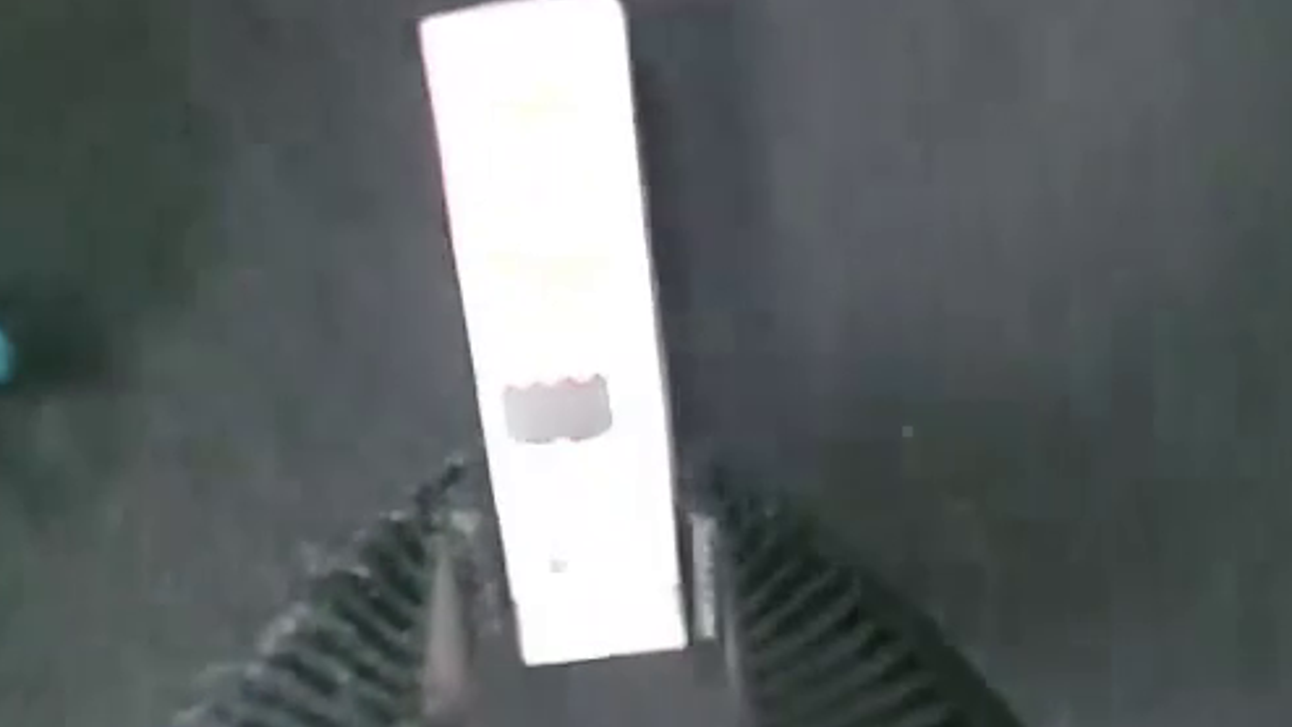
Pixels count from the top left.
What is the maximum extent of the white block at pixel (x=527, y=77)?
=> About 6.9 centimeters.
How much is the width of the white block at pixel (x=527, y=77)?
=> 2.0 centimeters, roughly.
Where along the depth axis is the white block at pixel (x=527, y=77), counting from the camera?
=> Its depth is about 11.5 centimeters.
